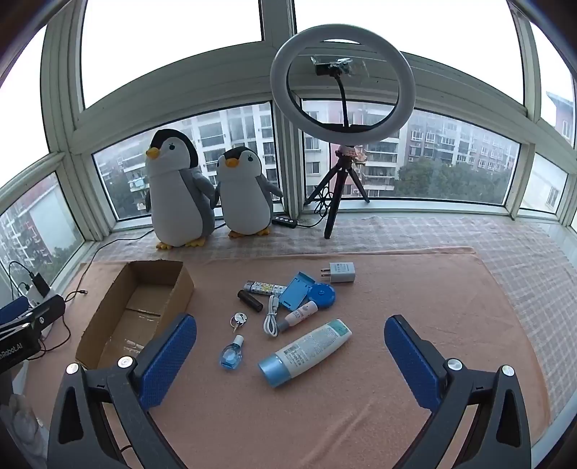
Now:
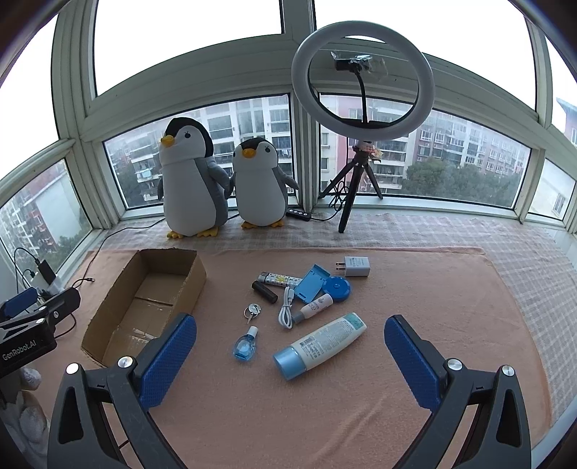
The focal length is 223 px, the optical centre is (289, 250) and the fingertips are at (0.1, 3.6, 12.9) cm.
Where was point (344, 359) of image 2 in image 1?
[329, 365]
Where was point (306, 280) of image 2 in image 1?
[290, 287]
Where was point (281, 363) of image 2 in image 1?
[265, 371]
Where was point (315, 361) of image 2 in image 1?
[299, 369]
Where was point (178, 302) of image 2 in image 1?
[165, 313]
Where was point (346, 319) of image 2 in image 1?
[331, 325]
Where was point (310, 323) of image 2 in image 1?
[295, 331]
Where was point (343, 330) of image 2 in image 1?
[327, 337]
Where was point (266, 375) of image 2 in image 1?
[252, 382]
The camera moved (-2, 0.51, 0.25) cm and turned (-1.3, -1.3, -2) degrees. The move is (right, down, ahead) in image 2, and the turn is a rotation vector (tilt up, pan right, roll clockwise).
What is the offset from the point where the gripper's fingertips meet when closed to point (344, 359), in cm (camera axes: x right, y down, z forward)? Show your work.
Same point in image 1: (329, 365)
Lens distortion: too large to triangulate
Estimated depth ≈ 28.9 cm
Right of the camera ≈ 7.9 cm
Down from the camera ≈ 15.7 cm
From the fingertips = (right, down, depth) - fingertips = (7.9, 15.7, 28.9) - (0.1, 3.6, 12.9) = (7.8, 12.1, 16.0) cm
Is that point where the fingertips would close? no
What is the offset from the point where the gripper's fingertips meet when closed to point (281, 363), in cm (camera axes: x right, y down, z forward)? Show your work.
Same point in image 1: (265, 371)
Lens distortion: too large to triangulate
Estimated depth ≈ 26.2 cm
Right of the camera ≈ -1.1 cm
Down from the camera ≈ 14.6 cm
From the fingertips = (right, down, depth) - fingertips = (-1.1, 14.6, 26.2) - (0.1, 3.6, 12.9) = (-1.2, 11.0, 13.3) cm
Is that point where the fingertips would close? no
